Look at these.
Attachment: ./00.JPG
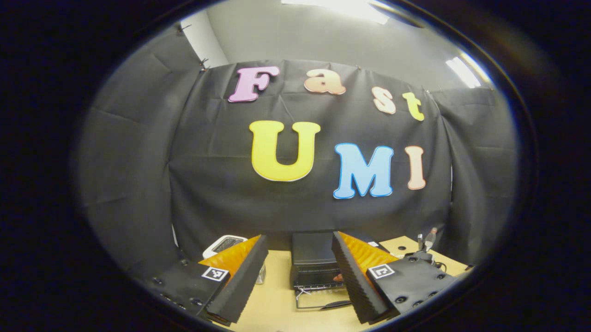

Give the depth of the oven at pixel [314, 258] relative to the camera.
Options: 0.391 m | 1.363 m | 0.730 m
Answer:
0.391 m
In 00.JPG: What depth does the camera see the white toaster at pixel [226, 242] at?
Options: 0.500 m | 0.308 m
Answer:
0.500 m
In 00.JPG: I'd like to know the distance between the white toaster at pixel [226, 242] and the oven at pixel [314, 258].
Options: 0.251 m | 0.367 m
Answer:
0.367 m
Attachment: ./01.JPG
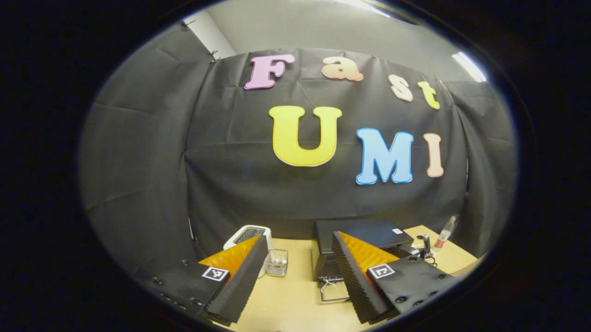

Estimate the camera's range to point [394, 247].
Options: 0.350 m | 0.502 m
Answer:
0.350 m
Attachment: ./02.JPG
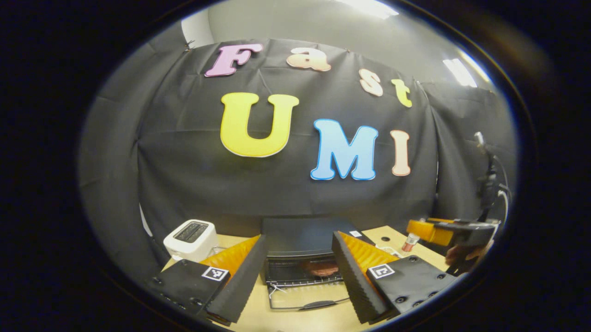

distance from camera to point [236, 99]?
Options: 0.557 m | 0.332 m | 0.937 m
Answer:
0.557 m
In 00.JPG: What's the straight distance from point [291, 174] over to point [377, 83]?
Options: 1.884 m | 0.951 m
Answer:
0.951 m
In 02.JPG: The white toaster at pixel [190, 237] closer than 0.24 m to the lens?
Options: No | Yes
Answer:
No
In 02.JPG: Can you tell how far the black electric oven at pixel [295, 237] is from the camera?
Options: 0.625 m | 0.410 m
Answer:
0.410 m
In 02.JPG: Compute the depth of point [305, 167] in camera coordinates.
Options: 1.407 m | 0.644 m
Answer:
0.644 m
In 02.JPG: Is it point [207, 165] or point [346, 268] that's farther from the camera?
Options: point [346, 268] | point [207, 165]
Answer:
point [207, 165]
